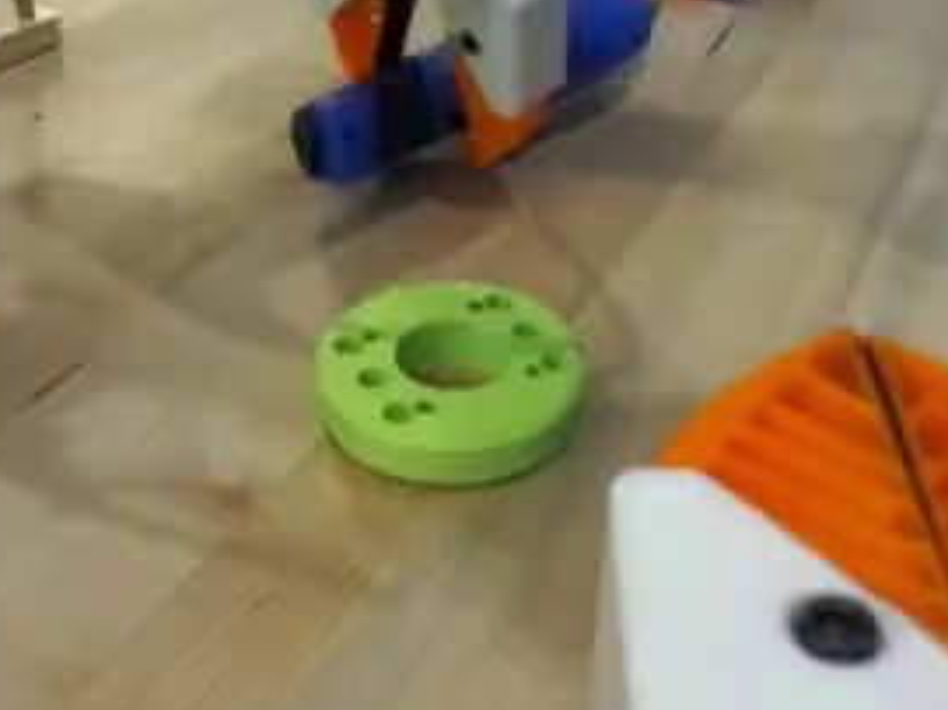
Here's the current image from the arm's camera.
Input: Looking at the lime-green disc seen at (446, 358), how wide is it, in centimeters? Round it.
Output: 8 centimeters
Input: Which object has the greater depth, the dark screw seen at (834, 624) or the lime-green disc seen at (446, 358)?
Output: The lime-green disc
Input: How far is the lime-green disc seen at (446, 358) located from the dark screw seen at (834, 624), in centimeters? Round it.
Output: 33 centimeters
